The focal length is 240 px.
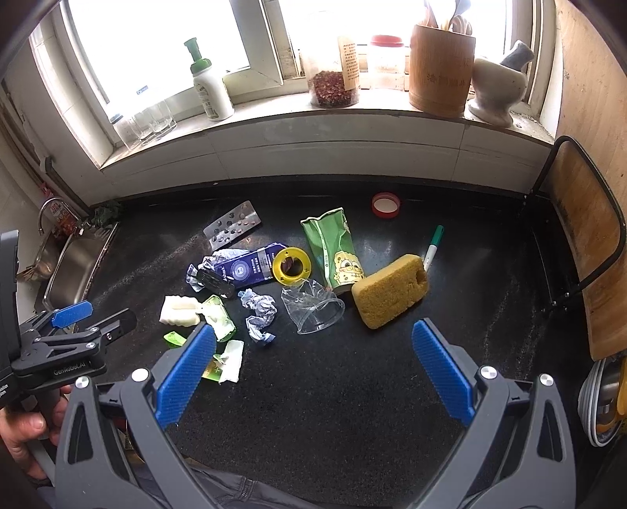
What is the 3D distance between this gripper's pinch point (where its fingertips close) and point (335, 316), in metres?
0.209

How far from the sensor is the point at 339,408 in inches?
10.64

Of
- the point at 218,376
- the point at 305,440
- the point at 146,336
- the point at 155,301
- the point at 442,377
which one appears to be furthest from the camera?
the point at 155,301

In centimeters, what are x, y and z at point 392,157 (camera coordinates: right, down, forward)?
(13.2, -17.1, 37.3)

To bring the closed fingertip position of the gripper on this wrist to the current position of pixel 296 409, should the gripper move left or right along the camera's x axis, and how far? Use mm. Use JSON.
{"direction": "left", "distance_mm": 27}

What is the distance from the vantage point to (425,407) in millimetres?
250

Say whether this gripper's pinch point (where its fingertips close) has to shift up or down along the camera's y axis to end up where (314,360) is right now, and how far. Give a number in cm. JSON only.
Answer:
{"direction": "down", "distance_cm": 10.4}

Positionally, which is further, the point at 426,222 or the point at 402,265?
the point at 426,222

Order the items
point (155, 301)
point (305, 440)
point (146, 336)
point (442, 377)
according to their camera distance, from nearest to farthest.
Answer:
point (442, 377), point (305, 440), point (146, 336), point (155, 301)

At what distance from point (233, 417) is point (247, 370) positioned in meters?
0.080

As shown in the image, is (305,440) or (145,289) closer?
(305,440)

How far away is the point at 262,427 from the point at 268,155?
44.9 cm

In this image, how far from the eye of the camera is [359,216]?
423mm

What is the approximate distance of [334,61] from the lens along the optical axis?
267 millimetres

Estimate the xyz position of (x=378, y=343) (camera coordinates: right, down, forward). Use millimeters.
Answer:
(87, 118, 308)

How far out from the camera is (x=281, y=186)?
1.494 feet

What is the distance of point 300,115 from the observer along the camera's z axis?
1.089 feet

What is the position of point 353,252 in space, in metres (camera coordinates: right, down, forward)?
(0.056, -0.008, 0.350)

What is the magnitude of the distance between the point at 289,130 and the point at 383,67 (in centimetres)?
20.1

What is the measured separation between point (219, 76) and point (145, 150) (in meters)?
0.258

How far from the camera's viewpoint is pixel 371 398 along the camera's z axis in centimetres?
27.1

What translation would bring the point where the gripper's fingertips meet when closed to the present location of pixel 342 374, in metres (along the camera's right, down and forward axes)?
(0.035, 0.121, 0.165)

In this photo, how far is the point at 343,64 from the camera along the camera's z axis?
255mm

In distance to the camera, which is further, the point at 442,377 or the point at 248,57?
the point at 248,57

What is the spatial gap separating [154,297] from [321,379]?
360mm

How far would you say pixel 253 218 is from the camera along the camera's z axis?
0.457 m

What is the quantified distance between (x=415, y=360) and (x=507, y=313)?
0.584 ft
